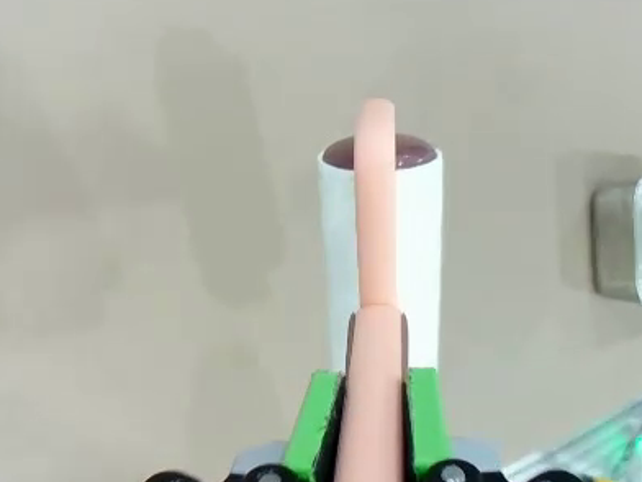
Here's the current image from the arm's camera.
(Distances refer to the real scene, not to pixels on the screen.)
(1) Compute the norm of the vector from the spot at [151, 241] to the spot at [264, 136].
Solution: approximately 9 centimetres
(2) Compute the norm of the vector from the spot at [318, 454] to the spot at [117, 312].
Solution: approximately 21 centimetres
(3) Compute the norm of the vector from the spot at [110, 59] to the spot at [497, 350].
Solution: approximately 35 centimetres
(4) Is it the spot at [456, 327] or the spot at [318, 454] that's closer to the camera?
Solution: the spot at [318, 454]
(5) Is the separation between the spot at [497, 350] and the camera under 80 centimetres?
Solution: yes
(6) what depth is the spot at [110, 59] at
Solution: approximately 29 centimetres
